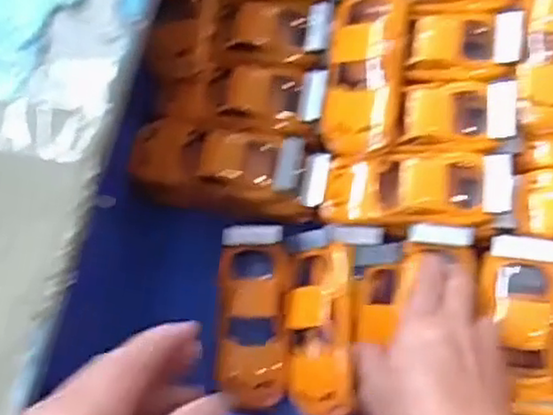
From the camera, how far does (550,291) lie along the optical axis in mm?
476

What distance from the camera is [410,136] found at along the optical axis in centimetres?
52.7

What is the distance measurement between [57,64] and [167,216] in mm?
189

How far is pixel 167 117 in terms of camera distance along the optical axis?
0.555 metres

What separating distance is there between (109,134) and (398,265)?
22.5cm

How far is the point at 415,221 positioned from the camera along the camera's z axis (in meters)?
0.510

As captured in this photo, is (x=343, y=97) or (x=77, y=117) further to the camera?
(x=343, y=97)

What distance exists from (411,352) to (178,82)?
285mm

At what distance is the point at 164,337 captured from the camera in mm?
297

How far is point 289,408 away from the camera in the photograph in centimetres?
52.6

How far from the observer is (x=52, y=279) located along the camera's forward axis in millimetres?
334

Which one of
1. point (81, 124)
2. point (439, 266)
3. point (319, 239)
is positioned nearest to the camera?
point (81, 124)

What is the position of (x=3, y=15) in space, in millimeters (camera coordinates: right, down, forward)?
(-153, -107, 387)

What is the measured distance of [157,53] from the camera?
1.785ft

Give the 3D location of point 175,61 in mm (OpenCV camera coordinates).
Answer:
(-80, -115, 552)

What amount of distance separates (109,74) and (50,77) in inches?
1.25

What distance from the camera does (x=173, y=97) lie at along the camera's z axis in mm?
559

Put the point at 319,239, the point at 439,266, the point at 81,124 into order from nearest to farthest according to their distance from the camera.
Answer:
the point at 81,124
the point at 439,266
the point at 319,239

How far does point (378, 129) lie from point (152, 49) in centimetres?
18.4

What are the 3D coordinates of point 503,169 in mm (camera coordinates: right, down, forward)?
(155, -26, 488)

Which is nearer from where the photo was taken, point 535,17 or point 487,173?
point 487,173

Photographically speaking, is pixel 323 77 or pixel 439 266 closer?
pixel 439 266

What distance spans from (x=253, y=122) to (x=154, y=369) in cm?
28.8
